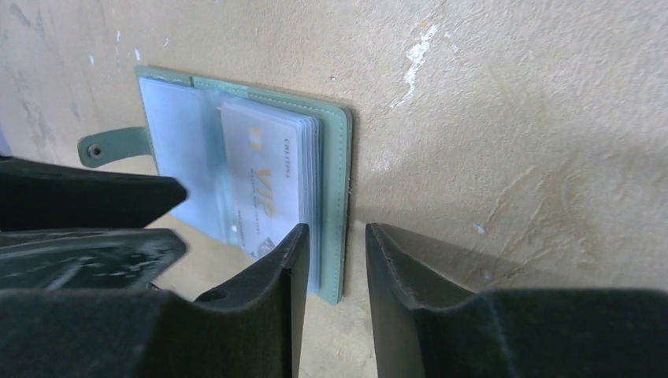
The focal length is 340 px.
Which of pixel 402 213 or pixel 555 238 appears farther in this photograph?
pixel 402 213

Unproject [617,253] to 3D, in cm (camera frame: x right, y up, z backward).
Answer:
(8.2, -1.7, -10.0)

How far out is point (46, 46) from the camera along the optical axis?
294 mm

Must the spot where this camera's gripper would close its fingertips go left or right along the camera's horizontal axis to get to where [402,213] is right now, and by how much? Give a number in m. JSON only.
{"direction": "right", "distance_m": 0.027}

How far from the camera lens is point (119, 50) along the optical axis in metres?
0.224

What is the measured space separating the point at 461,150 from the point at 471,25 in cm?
3.9

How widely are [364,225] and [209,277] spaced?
0.175 metres

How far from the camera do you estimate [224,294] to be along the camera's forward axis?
0.074 m

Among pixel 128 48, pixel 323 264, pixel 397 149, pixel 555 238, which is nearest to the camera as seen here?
pixel 555 238

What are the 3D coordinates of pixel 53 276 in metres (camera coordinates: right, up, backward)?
(-0.106, -0.030, -0.124)

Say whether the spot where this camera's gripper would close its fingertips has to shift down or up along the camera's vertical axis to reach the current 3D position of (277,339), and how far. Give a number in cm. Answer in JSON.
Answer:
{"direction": "down", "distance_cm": 1.8}

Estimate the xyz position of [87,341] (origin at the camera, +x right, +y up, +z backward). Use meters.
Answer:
(-0.023, -0.013, -0.031)

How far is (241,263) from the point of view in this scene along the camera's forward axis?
23.4cm

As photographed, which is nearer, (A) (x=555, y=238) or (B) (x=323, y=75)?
(A) (x=555, y=238)

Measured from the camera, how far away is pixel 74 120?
320 mm

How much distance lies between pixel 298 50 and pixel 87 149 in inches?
6.51

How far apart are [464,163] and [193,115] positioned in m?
0.140

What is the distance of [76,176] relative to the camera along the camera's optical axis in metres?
0.158

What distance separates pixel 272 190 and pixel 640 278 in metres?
0.137

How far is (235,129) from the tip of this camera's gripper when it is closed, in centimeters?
6.7

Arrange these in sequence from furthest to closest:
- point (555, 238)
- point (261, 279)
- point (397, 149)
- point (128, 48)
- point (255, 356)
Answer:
point (128, 48) > point (397, 149) > point (555, 238) > point (261, 279) > point (255, 356)

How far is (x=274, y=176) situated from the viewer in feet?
0.509

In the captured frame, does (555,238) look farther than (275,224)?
No

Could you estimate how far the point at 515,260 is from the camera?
119 millimetres

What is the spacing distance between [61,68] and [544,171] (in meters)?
0.373

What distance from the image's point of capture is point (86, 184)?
0.525ft

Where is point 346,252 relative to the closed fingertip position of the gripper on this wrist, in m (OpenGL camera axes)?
(0.005, -0.013, -0.018)
